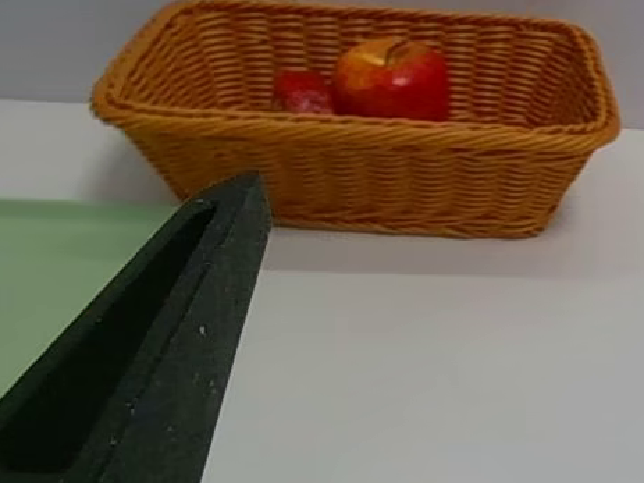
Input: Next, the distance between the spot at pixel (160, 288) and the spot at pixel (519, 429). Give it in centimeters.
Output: I get 33.2 cm.
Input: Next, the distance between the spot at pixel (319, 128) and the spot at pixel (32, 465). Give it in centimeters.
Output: I get 40.5 cm.
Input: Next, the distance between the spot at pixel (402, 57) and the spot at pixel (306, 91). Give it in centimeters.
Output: I get 6.4 cm.
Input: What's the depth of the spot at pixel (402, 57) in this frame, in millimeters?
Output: 579 mm from the camera.
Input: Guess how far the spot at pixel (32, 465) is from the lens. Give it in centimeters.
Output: 9.0 cm.
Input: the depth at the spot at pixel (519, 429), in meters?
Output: Around 0.411 m.
